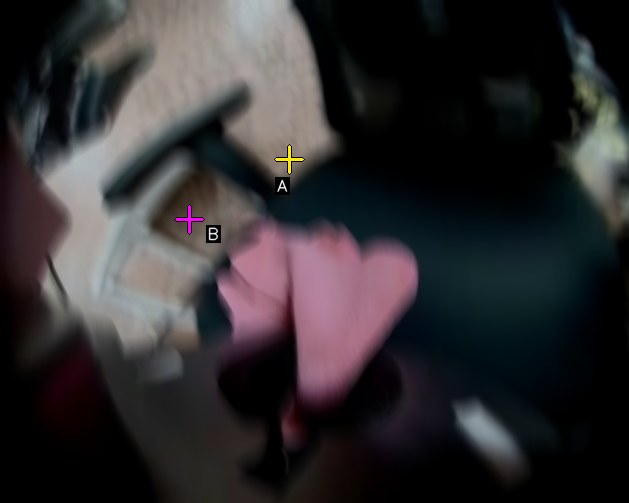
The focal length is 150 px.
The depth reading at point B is 840mm.
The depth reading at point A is 999mm.
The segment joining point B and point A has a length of 839mm.
